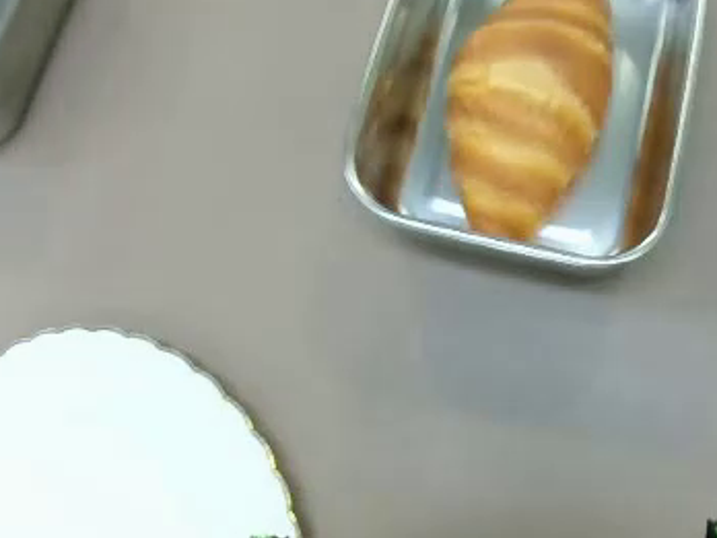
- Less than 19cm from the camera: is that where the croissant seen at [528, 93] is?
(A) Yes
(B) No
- B
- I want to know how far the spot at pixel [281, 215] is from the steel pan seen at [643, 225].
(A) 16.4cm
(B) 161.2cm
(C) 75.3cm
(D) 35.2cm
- A
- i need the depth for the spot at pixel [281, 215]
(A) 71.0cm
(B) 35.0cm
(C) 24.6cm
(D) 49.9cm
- B
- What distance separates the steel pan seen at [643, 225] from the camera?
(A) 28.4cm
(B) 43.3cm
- A
